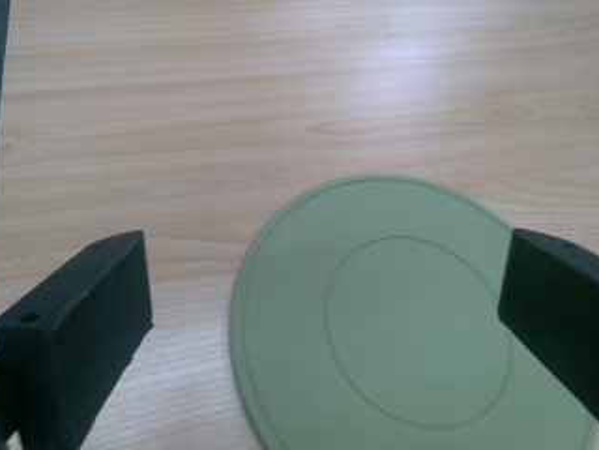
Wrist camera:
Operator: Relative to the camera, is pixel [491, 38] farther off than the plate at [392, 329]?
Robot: yes
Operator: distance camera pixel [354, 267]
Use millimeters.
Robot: Around 191 mm.
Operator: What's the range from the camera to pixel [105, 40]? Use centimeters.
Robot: Looks like 24.2 cm.
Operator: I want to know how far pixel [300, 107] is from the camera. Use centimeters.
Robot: Roughly 24.0 cm from the viewpoint.
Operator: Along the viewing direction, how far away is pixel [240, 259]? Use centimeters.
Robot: I'd estimate 18.5 cm.
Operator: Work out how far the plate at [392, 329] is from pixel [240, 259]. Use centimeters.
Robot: approx 7.3 cm
